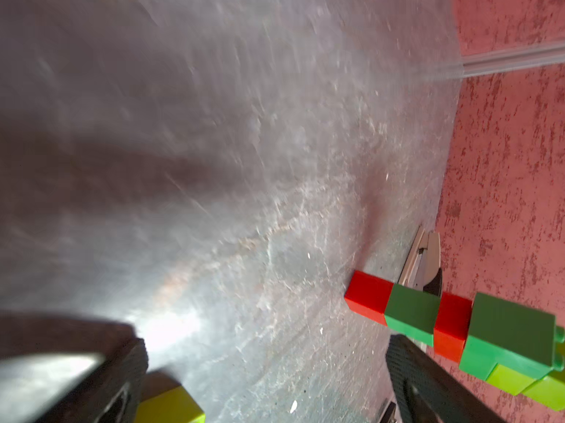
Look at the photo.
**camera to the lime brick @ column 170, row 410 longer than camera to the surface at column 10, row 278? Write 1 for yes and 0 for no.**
1

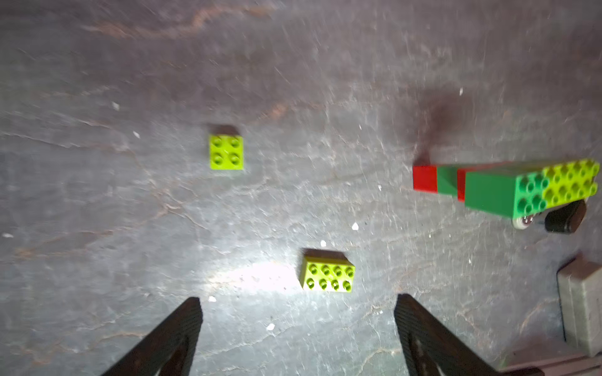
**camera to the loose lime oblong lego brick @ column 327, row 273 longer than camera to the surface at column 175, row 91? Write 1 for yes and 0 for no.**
1

